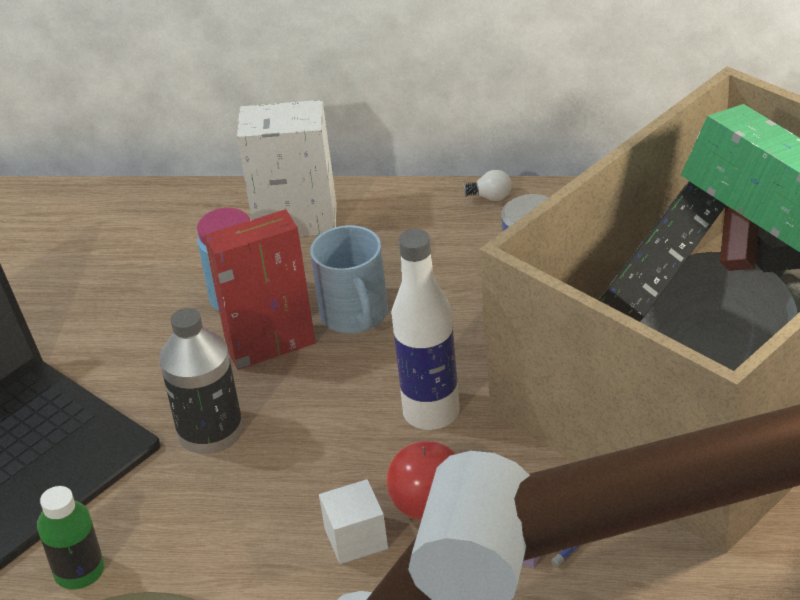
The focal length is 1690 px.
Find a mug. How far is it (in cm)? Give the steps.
Position in the image: (353, 287)
Opposite edges: (342, 226), (356, 332)
Span in pixels = sqrt((356 - 342)**2 + (332 - 226)**2) = 107 px
True span ~ 11.9 cm
Distance from the camera = focal length * true span / span in pixels = 1690 * 11.9 / 107 = 188.0 cm
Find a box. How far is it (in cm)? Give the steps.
Position in the image: (288, 163)
Opposite edges: (244, 175), (330, 163)
Span in pixels = sqrt((330 - 244)**2 + (175 - 163)**2) = 87 px
True span ~ 10.2 cm
Distance from the camera = focal length * true span / span in pixels = 1690 * 10.2 / 87 = 198.1 cm
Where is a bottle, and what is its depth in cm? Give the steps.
Position in the image: (424, 339)
Opposite edges: (394, 331), (452, 326)
Span in pixels = sqrt((452 - 394)**2 + (331 - 326)**2) = 58 px
True span ~ 5.8 cm
Distance from the camera = focal length * true span / span in pixels = 1690 * 5.8 / 58 = 169.0 cm
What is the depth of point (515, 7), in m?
1.98
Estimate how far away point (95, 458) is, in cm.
175.2
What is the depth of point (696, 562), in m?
1.60
